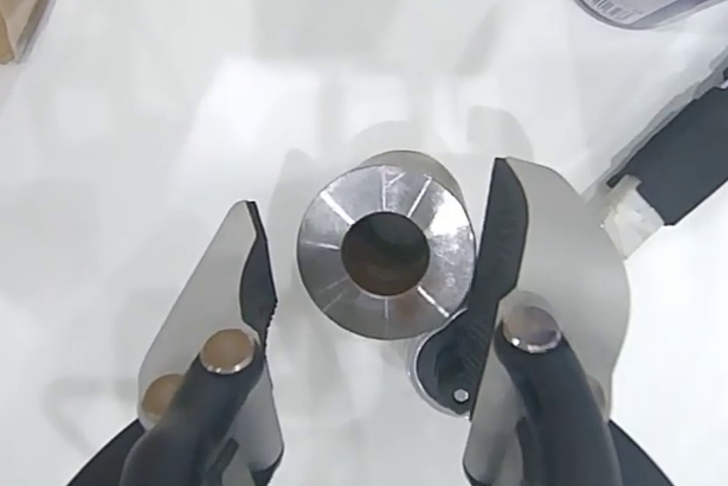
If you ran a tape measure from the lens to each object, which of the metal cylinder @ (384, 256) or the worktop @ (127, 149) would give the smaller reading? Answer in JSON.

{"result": "the metal cylinder"}

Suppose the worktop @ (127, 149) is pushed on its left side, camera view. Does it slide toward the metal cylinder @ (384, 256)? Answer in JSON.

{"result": "yes"}

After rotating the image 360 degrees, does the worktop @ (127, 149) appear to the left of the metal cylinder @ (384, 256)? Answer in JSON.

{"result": "yes"}

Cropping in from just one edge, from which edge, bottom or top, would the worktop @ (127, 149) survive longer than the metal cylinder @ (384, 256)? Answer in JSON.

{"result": "bottom"}

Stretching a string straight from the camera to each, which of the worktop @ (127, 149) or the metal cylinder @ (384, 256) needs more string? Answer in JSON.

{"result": "the worktop"}

